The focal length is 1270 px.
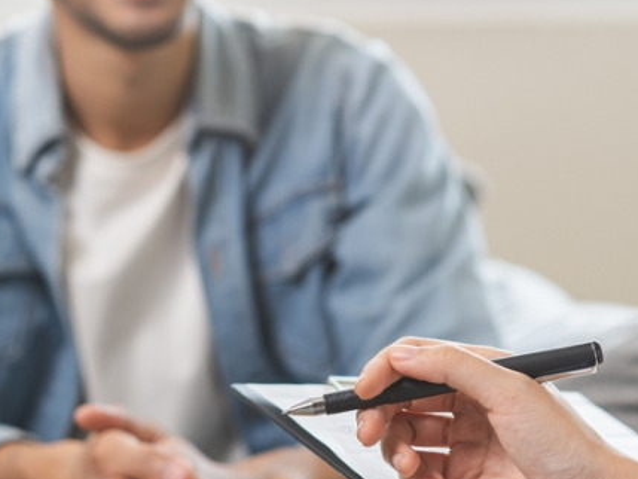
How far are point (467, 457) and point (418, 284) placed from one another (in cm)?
64

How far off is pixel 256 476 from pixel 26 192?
441 millimetres

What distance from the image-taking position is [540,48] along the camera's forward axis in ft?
7.75

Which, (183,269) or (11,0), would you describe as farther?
(11,0)

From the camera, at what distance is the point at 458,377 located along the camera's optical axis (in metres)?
0.62

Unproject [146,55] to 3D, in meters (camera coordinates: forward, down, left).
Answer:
(1.47, -0.21, 0.20)

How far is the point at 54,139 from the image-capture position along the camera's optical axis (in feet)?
4.67

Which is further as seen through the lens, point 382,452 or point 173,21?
point 173,21

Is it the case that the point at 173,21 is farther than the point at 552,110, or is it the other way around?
the point at 552,110

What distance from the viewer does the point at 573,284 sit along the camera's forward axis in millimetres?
2401

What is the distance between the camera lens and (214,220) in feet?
4.66

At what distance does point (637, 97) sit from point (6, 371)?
54.1 inches

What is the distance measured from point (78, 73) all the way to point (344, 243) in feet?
1.24

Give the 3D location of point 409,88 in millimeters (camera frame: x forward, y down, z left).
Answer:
(1515, -180, -108)

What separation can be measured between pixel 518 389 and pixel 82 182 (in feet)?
3.02

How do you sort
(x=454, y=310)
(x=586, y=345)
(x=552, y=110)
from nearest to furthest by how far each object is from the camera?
(x=586, y=345), (x=454, y=310), (x=552, y=110)

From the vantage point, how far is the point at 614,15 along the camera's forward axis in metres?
2.35

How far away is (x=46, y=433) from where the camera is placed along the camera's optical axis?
1.44 m

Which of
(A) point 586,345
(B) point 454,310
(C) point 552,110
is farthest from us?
(C) point 552,110

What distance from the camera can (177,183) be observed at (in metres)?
1.46

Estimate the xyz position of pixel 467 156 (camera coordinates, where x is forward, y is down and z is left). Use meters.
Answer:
(2.39, -0.16, -0.28)

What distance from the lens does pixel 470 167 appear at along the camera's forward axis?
2373mm

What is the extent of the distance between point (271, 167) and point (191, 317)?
194 millimetres
